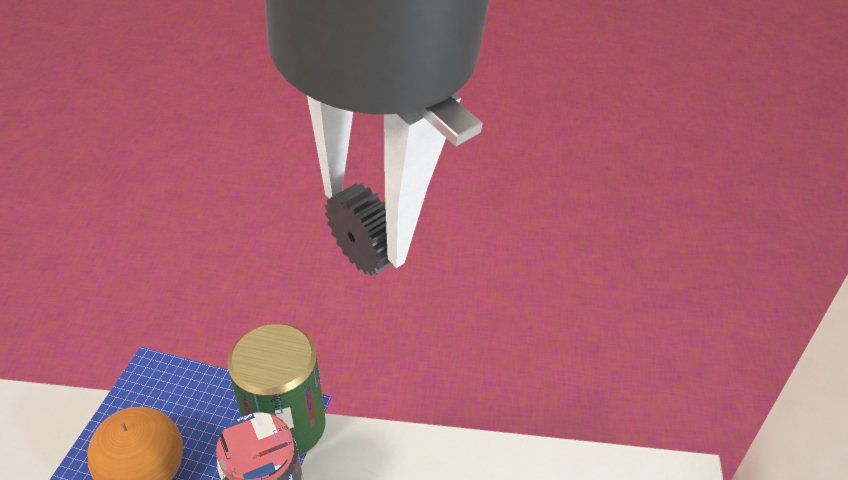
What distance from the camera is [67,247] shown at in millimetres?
1846

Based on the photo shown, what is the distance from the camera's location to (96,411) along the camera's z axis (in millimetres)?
760

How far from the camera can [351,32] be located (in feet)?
0.875

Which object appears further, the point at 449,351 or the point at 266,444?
the point at 449,351

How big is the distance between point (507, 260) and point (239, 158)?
0.757 metres

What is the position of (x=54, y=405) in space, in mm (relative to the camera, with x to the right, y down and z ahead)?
(-351, 157, 765)

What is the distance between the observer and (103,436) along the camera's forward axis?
66.5 centimetres

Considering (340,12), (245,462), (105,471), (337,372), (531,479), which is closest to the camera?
(340,12)

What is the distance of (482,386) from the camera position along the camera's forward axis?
1.588 m

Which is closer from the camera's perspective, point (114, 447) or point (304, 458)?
point (114, 447)

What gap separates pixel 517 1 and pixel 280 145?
40.88 inches

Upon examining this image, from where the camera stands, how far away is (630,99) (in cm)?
228.4

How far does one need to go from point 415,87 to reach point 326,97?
3.3 cm

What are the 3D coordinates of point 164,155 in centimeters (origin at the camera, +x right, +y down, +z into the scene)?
(-67.3, -21.9, 208.4)

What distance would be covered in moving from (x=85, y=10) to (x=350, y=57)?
2.649 metres

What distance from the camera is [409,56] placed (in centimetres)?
27.6

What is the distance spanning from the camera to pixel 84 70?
2357 mm
